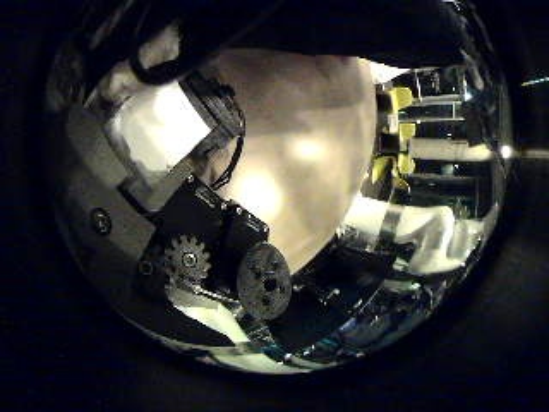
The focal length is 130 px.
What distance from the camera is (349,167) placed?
0.691 feet

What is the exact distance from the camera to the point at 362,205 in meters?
0.28

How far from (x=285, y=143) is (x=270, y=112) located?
37 millimetres

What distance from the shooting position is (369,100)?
0.918 feet

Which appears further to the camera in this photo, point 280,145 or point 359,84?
point 359,84

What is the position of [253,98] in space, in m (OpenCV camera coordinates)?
(-0.023, -0.039, 0.120)

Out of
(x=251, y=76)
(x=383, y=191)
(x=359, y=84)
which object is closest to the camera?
(x=251, y=76)

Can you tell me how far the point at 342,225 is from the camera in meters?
0.30

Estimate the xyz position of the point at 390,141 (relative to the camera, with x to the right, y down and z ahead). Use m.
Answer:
(2.571, 0.059, 2.330)

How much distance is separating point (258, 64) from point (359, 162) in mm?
251

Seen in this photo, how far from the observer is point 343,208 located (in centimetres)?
20.6

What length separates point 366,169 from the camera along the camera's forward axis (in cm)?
25.6

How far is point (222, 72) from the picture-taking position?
105 millimetres

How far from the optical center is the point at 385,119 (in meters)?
2.62

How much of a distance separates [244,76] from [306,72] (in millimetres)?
87

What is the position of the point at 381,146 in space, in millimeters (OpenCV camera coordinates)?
(2369, 175, 2416)

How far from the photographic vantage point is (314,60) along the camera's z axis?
17.1 centimetres

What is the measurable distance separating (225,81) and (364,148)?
28.6 cm

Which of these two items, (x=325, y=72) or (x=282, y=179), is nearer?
(x=282, y=179)

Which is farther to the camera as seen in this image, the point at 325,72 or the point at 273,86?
the point at 325,72

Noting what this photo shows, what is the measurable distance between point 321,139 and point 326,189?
0.07 metres

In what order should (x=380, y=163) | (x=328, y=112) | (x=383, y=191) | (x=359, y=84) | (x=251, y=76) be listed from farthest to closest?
1. (x=383, y=191)
2. (x=380, y=163)
3. (x=359, y=84)
4. (x=328, y=112)
5. (x=251, y=76)

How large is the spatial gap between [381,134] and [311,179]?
326.0cm
